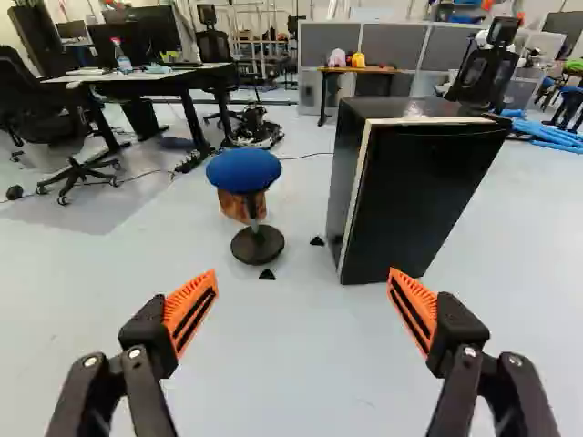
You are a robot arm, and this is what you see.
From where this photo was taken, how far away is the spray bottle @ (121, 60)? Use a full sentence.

The camera is separated from the spray bottle @ (121, 60) by 1.83m.

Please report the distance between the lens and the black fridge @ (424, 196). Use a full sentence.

The distance between the camera and the black fridge @ (424, 196) comes out to 0.81m.

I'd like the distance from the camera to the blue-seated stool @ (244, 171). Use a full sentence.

From the viewpoint of this photo, the blue-seated stool @ (244, 171) is 0.94m away.

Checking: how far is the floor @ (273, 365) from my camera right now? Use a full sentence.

The floor @ (273, 365) has a depth from the camera of 0.85m.

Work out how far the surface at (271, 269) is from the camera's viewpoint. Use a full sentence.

By my estimate, the surface at (271, 269) is 1.21m from the camera.

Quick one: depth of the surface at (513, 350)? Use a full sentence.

In this image, the depth of the surface at (513, 350) is roughly 0.89m.

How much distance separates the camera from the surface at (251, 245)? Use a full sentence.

The distance between the lens and the surface at (251, 245) is 1.25m.

